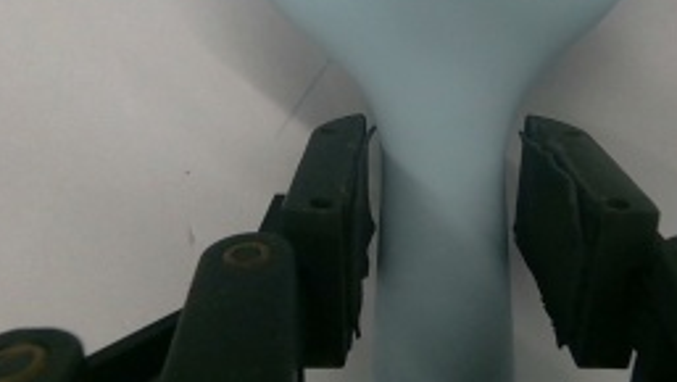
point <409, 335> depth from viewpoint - 3.6 inches.
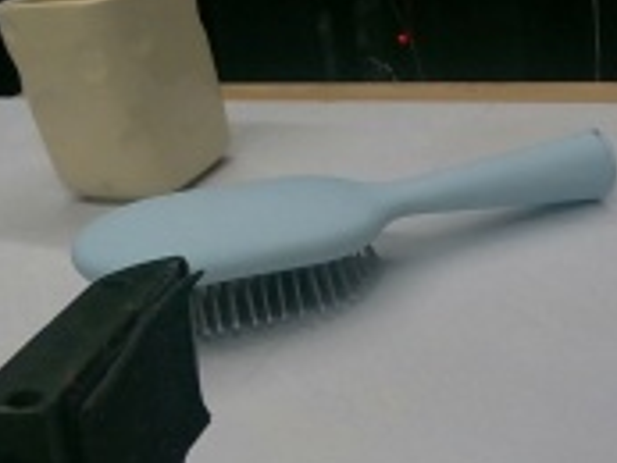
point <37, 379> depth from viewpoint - 2.9 inches.
